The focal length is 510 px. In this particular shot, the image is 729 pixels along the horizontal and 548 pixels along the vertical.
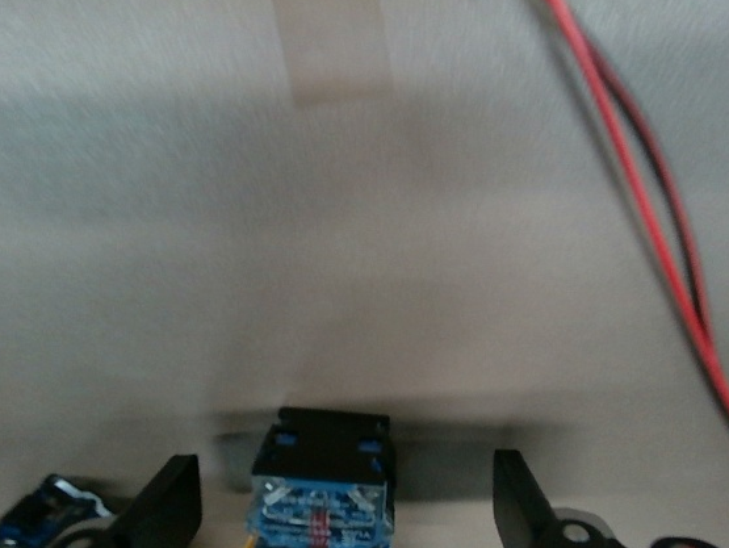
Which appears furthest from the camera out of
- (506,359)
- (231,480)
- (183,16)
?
(231,480)

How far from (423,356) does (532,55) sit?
0.078 metres

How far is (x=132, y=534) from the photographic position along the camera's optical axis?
0.116 metres

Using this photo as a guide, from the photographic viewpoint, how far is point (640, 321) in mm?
128

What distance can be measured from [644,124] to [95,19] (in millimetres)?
126

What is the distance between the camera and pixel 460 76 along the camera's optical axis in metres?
0.113

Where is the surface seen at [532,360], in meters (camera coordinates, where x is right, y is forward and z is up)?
(0.045, 0.134, -0.023)

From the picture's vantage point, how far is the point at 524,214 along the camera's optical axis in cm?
12.2

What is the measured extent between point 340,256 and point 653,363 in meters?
0.087

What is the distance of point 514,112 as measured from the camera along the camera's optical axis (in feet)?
0.376

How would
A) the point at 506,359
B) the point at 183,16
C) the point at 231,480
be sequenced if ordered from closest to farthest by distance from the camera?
1. the point at 183,16
2. the point at 506,359
3. the point at 231,480

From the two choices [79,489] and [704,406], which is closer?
[704,406]

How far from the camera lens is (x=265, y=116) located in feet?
0.392

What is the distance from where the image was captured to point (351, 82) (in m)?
0.115

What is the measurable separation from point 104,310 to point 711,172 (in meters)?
0.157

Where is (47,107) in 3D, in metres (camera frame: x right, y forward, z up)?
(-0.076, 0.123, 0.040)

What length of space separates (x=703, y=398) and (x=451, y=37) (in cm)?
11.5

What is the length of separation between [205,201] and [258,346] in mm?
41

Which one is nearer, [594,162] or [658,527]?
[594,162]

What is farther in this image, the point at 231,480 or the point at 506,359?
the point at 231,480

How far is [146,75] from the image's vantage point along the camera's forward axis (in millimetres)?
119

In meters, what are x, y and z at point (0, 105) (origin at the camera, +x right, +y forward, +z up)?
(-0.087, 0.124, 0.040)

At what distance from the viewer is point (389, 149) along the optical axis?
0.120 meters
